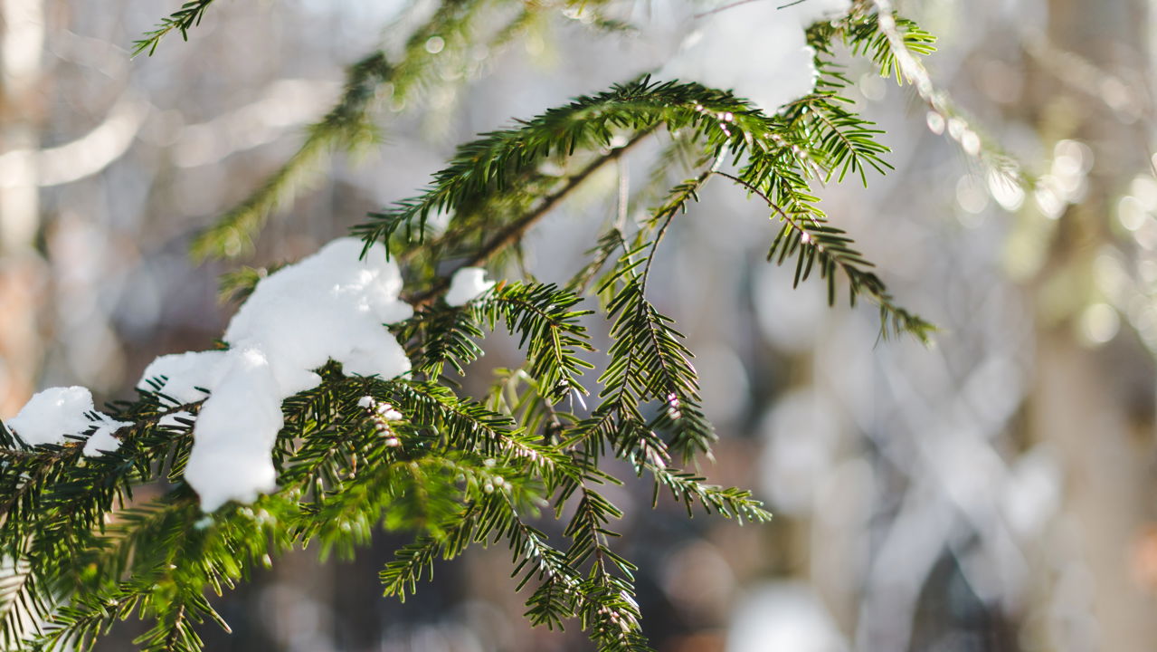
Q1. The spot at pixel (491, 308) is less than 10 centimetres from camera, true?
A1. No

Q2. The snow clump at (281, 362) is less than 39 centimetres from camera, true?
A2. Yes

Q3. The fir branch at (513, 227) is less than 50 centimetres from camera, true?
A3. Yes

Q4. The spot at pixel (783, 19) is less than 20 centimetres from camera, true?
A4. No

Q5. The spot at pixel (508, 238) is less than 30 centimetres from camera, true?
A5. No

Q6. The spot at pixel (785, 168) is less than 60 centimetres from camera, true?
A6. Yes

